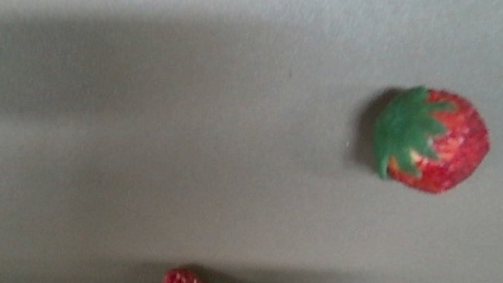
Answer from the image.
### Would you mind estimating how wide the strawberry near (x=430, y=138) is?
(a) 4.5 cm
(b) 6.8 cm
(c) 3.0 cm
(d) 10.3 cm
(c)

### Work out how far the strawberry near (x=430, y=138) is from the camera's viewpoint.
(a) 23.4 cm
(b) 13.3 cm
(b)

